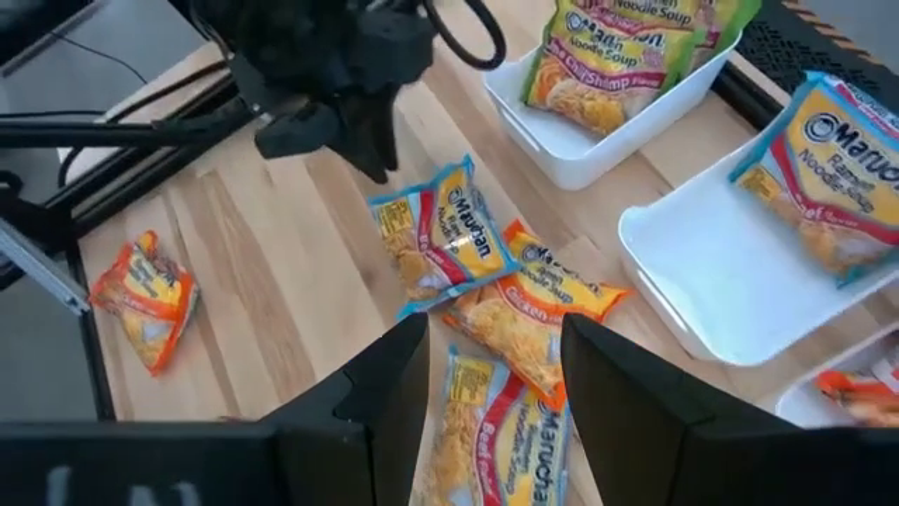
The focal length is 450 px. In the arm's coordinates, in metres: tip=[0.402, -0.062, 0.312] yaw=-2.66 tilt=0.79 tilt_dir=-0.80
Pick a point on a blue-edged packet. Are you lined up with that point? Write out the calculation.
Blue-edged packet: pixel (843, 155)
Going straight down, the gripper lands at: (569, 413)
Error right in the image ≈ 0.210 m
Error up in the image ≈ 0.167 m
Image right, in the arm's axes = (cos(yaw), sin(yaw)) = (cos(-2.66), sin(-2.66)) = (-0.886, -0.463)
Image up, in the arm's axes = (-sin(yaw), cos(yaw)) = (0.463, -0.886)
Move = error right × image right + error up × image up = 0.210 × (-0.886, -0.463) + 0.167 × (0.463, -0.886) = (-0.109, -0.245) m
Target = tip + move = (0.402, -0.062) + (-0.109, -0.245) = (0.293, -0.307) m
Length of the move = √((-0.109)² + (-0.245)²) = 0.268 m
Lined up (within 0.02 m)? 0.268 ≥ 0.02, so no
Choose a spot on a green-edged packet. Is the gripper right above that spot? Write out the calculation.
Green-edged packet: pixel (632, 51)
Going straight down, the gripper lands at: (569, 413)
Error right in the image ≈ 0.084 m
Error up in the image ≈ 0.288 m
Image right, in the arm's axes = (cos(yaw), sin(yaw)) = (cos(-2.66), sin(-2.66)) = (-0.886, -0.463)
Image up, in the arm's axes = (-sin(yaw), cos(yaw)) = (0.463, -0.886)
Move = error right × image right + error up × image up = 0.084 × (-0.886, -0.463) + 0.288 × (0.463, -0.886) = (0.059, -0.294) m
Target = tip + move = (0.402, -0.062) + (0.059, -0.294) = (0.461, -0.356) m
Length of the move = √(0.059² + (-0.294)²) = 0.300 m
Lined up (within 0.02 m)? 0.300 ≥ 0.02, so no
